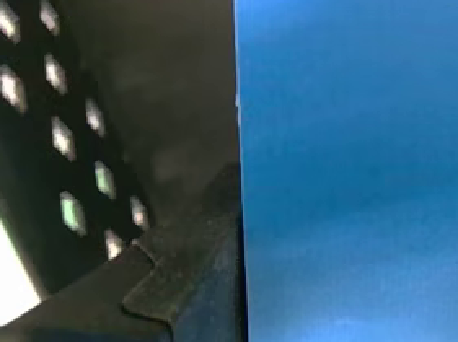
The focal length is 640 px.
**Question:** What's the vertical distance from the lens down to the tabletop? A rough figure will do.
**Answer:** About 16 centimeters

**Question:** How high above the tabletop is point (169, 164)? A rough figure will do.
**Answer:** About 0 centimeters

